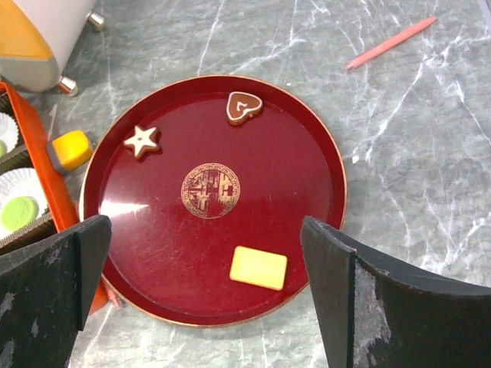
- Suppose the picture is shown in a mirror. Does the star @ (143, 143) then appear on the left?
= no
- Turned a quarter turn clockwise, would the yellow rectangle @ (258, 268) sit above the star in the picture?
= no
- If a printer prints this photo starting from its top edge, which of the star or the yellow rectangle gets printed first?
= the star
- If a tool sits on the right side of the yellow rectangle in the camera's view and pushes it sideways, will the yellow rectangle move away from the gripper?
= no
